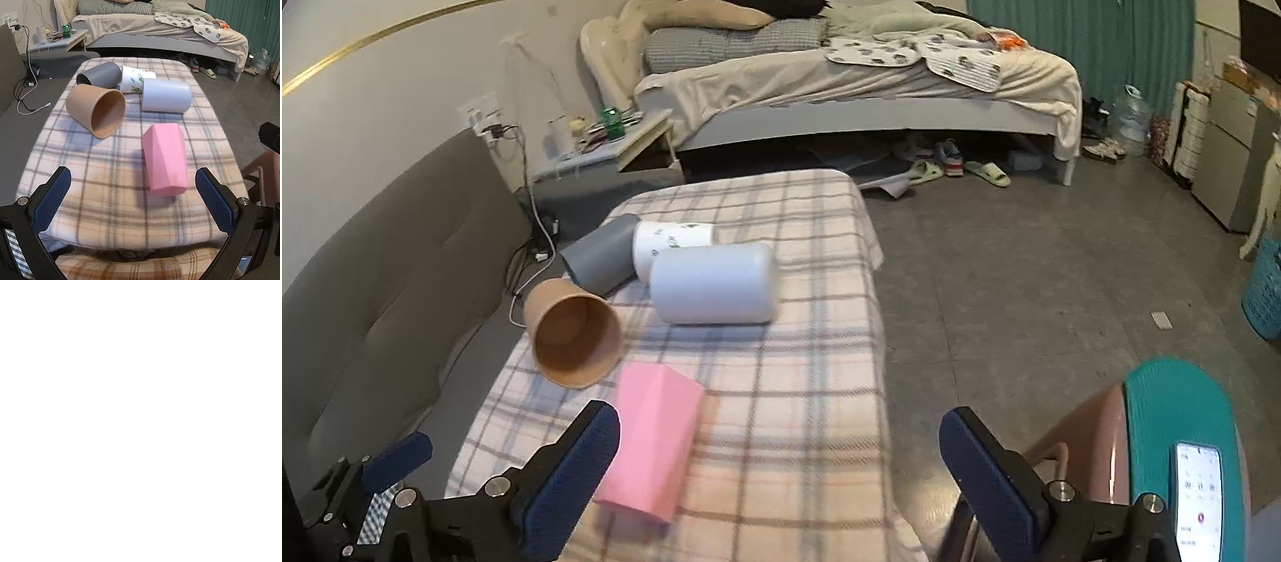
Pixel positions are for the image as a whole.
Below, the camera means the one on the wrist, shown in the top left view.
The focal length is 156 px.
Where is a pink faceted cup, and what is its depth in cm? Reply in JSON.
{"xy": [165, 158], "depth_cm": 19.5}
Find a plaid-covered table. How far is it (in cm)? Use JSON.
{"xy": [98, 184], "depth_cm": 22.0}
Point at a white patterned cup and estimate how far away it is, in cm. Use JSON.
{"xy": [134, 78], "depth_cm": 34.8}
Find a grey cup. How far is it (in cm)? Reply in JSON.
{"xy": [100, 74], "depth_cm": 34.6}
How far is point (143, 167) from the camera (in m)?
0.24
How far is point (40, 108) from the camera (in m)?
0.65
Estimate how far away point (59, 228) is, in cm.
16.4
